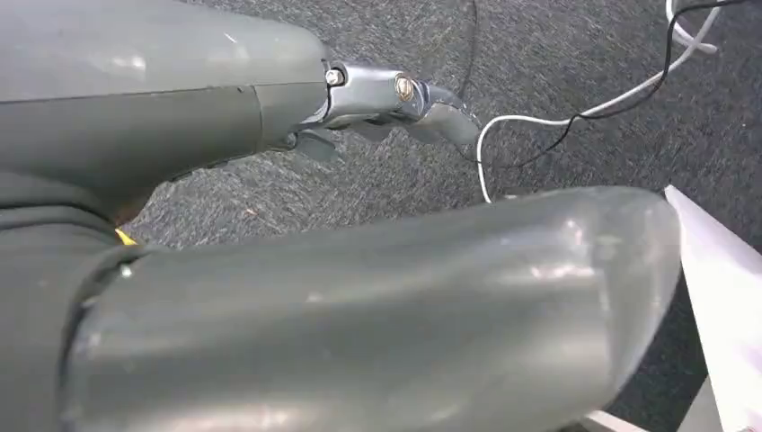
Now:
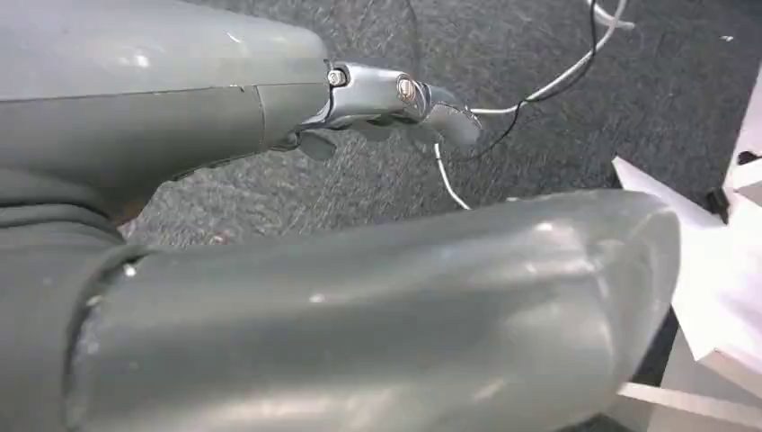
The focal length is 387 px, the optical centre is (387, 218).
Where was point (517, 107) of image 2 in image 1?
[570, 120]
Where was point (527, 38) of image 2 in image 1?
[592, 46]
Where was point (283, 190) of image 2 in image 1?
[318, 172]
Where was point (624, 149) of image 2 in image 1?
[679, 178]
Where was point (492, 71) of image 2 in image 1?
[550, 78]
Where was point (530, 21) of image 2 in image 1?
[599, 28]
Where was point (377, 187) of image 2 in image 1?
[412, 182]
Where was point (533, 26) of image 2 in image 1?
[601, 34]
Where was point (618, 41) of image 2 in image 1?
[694, 61]
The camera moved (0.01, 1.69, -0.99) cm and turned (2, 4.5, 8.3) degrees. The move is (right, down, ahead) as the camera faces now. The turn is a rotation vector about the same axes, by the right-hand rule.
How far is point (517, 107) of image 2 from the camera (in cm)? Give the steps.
In image 1: (570, 120)
Lens distortion: small
Corrected for the turn = (570, 120) rotated by (-2, -4.5, -8.3) degrees = (518, 115)
Disparity in y = 115 − 107 = 8 px, too small to triangulate
Estimated depth ≈ 86.7 cm
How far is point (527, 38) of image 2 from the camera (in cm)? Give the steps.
In image 1: (592, 46)
Lens distortion: small
Corrected for the turn = (592, 46) rotated by (-2, -4.5, -8.3) degrees = (528, 43)
Disparity in y = 43 − 38 = 5 px, too small to triangulate
Estimated depth ≈ 90.4 cm
